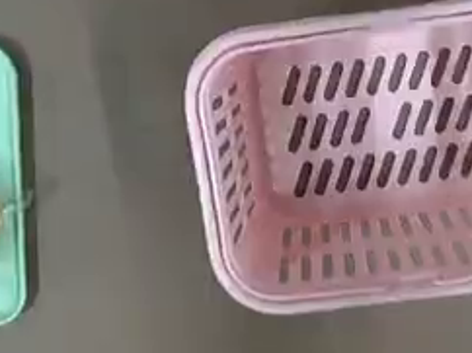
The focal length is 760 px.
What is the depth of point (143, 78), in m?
0.659
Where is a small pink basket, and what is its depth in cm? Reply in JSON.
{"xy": [400, 155], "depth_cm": 66.2}
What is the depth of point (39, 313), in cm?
71.3
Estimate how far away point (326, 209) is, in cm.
67.3
